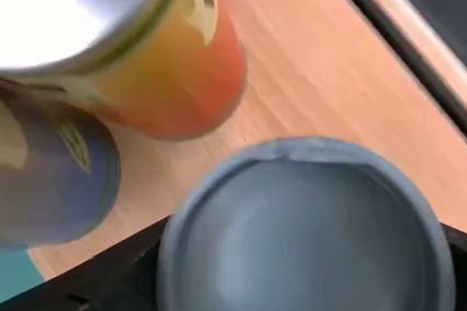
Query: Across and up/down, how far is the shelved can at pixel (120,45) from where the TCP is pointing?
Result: Left: 1.8 inches / up: 2.1 inches
